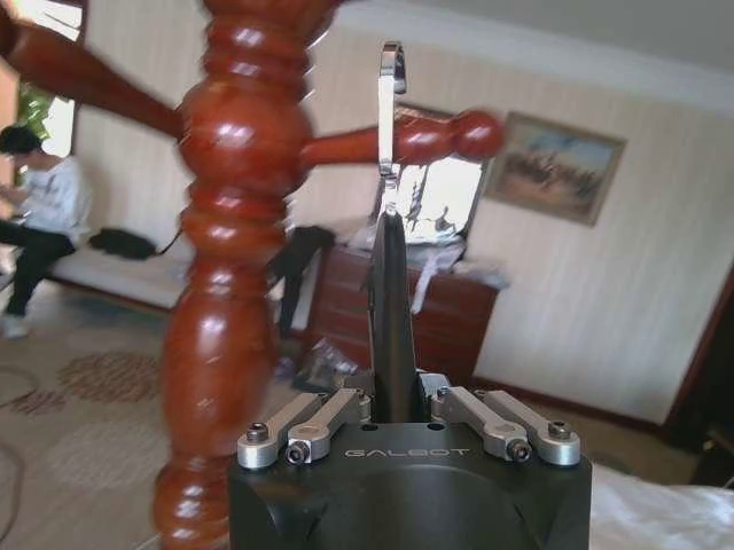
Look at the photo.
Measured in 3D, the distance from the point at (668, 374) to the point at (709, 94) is 1.97 m.
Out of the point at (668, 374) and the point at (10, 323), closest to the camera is the point at (10, 323).
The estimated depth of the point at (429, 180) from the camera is 3.21 m.
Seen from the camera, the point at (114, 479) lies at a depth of 1.75 m.
